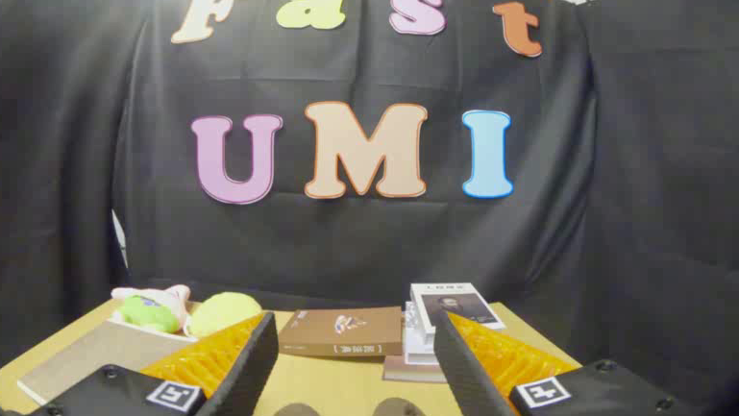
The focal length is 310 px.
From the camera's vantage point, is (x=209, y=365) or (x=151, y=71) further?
(x=151, y=71)

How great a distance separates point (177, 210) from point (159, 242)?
147 millimetres

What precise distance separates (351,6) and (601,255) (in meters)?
1.209

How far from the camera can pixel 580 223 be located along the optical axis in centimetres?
90.6

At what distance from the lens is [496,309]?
0.820 metres

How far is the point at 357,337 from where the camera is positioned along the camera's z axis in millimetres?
573

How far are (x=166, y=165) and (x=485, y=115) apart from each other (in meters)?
0.966

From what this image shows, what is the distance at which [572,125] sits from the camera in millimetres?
821

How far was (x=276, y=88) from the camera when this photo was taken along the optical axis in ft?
2.590

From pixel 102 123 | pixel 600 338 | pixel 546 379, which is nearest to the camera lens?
pixel 546 379

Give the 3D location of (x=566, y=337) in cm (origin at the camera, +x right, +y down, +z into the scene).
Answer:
(74.4, 57.0, 92.5)

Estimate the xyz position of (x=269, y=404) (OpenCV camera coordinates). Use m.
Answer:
(-0.163, 0.380, 0.409)

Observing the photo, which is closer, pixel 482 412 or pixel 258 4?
pixel 482 412

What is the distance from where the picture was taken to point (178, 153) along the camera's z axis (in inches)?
31.35

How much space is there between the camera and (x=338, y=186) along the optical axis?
2.825 ft

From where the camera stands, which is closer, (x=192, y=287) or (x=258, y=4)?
(x=258, y=4)

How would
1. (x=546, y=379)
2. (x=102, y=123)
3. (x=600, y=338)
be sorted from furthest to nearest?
(x=600, y=338) > (x=102, y=123) > (x=546, y=379)

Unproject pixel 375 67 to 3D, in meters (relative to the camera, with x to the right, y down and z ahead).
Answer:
(0.018, -0.451, 0.806)

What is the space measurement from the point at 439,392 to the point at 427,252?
50.6 cm

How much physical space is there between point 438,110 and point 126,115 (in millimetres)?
963

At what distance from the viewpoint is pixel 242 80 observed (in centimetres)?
77.6

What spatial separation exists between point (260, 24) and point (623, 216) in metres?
1.306

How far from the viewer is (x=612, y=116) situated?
0.762 metres
